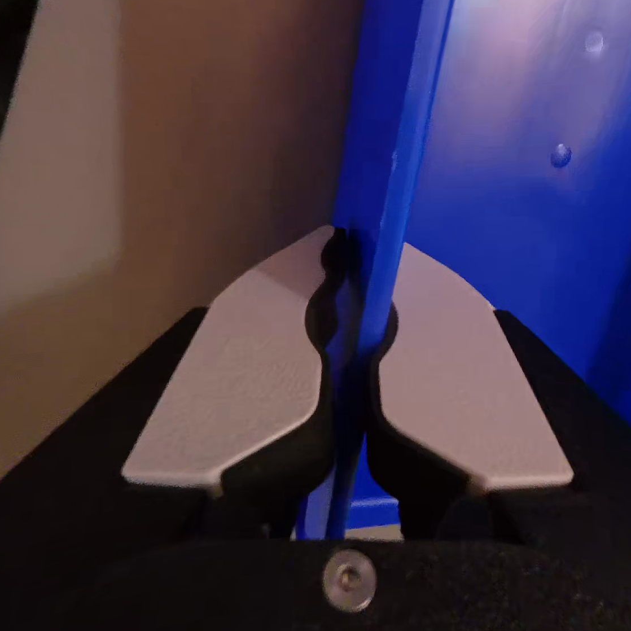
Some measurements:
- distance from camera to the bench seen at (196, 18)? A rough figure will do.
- 14 centimeters
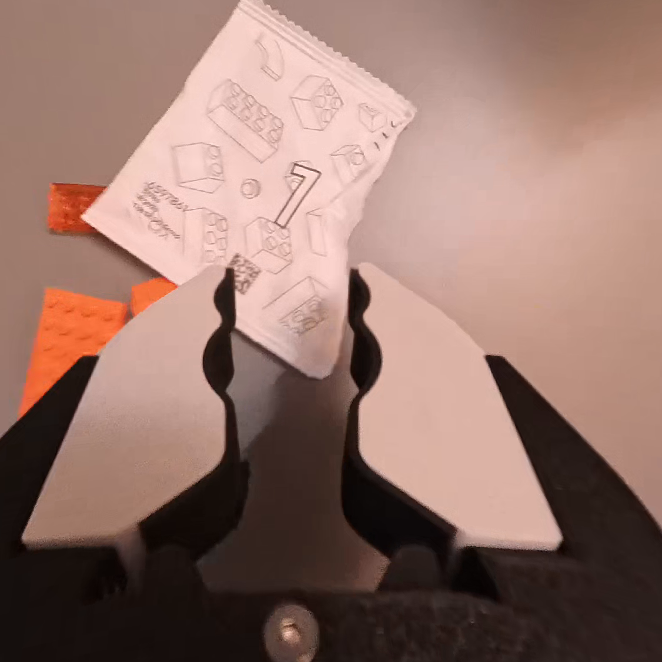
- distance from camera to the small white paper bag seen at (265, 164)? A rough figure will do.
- 16 centimeters
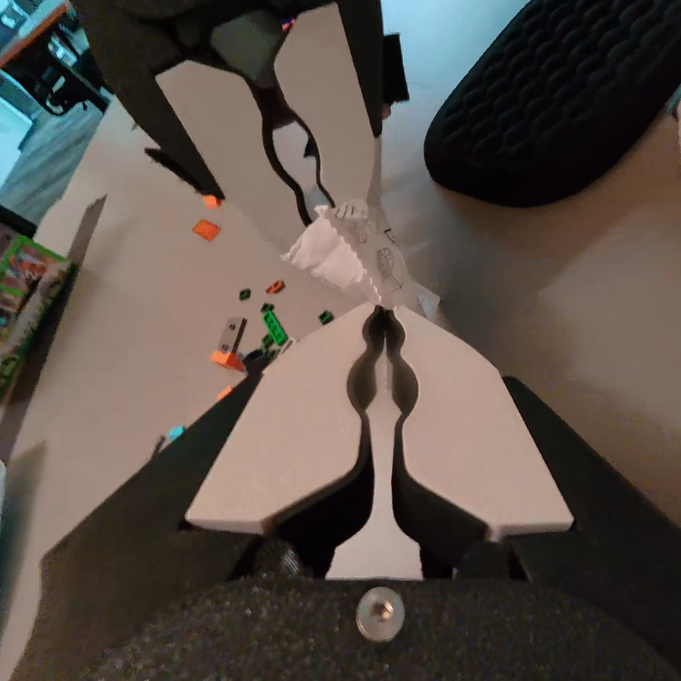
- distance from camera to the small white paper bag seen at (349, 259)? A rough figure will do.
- 14 centimeters
